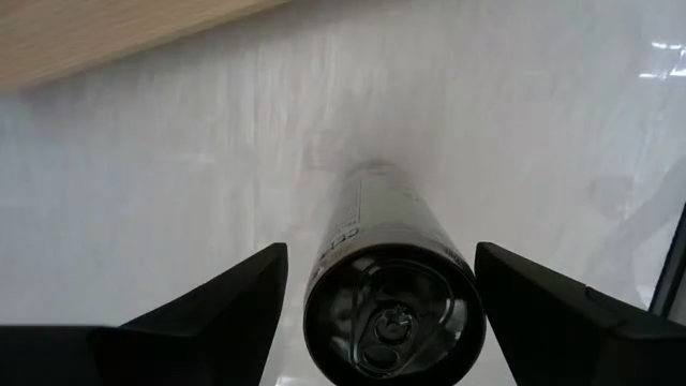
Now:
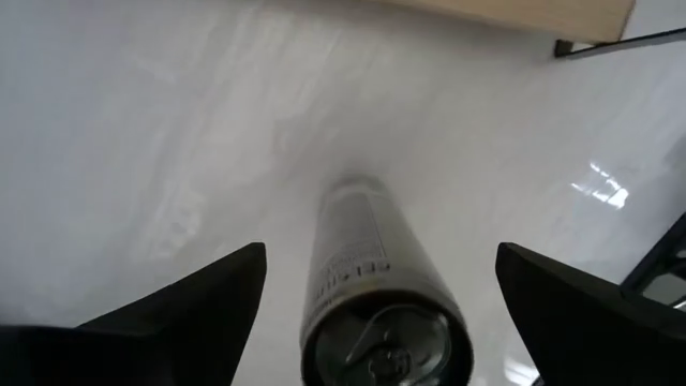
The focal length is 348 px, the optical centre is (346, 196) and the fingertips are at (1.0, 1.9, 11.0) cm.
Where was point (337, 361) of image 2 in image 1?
[339, 331]
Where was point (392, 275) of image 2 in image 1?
[361, 236]
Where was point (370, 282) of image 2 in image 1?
[341, 251]
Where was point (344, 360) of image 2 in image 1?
[346, 329]
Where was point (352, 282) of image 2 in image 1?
[327, 257]
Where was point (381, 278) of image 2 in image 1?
[350, 243]
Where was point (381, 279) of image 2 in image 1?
[350, 244]
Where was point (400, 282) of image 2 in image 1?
[368, 240]
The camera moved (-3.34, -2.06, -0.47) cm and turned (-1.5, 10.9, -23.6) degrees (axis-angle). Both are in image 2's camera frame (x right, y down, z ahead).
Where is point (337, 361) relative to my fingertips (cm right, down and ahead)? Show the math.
Match in image 1: (339, 331)
Lens distortion: small
With the camera's turn undone = (339, 331) rotated by (1.5, -10.9, 23.6) degrees = (220, 297)
Shift in x = 220 - 337 = -117 px
Pixels from centre = 220 - 346 = -126 px
Depth = (focal length * move right - pixels from centre * move ahead) / shift = (348 * (-3.34) - (-126) * (-0.47)) / (-117) = (-1162.32 - 59.22) / (-117) = -1221.54 / (-117) = 10.4 cm
Right of the camera = (x - centre x) * depth / focal length = (337 - 346) * 10.4 / 348 = -0.3 cm
Down from the camera = (y - centre y) * depth / focal length = (361 - 196) * 10.4 / 348 = 4.9 cm
Offset = (right, down, depth) - fingertips = (-0.3, 4.9, 10.4) - (1.0, 1.9, 11.0) = (-1.3, 3.0, -0.6) cm
Between the fingers? no
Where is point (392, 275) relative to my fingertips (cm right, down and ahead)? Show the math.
Match in image 1: (361, 236)
Lens distortion: small
With the camera's turn undone = (361, 236) rotated by (1.5, -10.9, 23.6) degrees = (281, 217)
Shift in x = 281 - 392 = -111 px
Pixels from centre = 281 - 346 = -65 px
Depth = (focal length * move right - pixels from centre * move ahead) / shift = (348 * (-3.34) - (-65) * (-0.47)) / (-111) = (-1162.32 - 30.55) / (-111) = -1192.87 / (-111) = 10.7 cm
Right of the camera = (x - centre x) * depth / focal length = (392 - 346) * 10.7 / 348 = 1.4 cm
Down from the camera = (y - centre y) * depth / focal length = (275 - 196) * 10.7 / 348 = 2.4 cm
Offset = (right, down, depth) - fingertips = (1.4, 2.4, 10.7) - (1.0, 1.9, 11.0) = (0.4, 0.5, -0.3) cm
Between the fingers? yes
